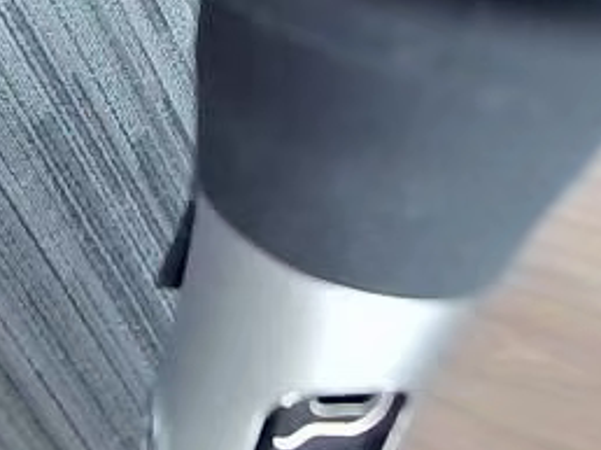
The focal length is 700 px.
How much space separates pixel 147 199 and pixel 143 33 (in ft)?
0.55

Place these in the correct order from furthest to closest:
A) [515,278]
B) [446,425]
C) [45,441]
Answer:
[45,441], [446,425], [515,278]

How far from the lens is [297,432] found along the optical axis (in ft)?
0.31

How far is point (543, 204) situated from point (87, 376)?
0.69m

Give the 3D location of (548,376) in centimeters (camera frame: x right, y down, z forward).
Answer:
(15.9, 9.5, 51.2)

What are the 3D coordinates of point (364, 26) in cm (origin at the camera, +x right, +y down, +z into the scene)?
(0.5, -1.4, 4.9)

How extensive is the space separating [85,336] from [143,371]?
0.268 ft

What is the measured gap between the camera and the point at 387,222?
63 mm

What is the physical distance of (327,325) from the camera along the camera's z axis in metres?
0.08

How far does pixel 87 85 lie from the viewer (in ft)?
2.12

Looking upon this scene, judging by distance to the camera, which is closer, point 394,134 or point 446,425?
point 394,134

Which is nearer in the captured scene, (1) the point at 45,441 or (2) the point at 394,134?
(2) the point at 394,134

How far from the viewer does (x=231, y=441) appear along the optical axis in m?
0.09

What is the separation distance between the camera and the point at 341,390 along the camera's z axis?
0.09m

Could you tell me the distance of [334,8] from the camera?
0.05 metres

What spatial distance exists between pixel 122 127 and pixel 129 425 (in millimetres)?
305

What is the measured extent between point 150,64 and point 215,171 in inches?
25.78

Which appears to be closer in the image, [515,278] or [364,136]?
[364,136]

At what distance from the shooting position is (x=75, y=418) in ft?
2.31

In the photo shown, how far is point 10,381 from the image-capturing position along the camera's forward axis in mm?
649

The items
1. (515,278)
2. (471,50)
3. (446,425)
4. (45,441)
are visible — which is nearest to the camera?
(471,50)

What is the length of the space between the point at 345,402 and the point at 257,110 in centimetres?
4.4

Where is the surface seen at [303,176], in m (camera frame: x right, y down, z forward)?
(0.000, -0.004, 0.061)
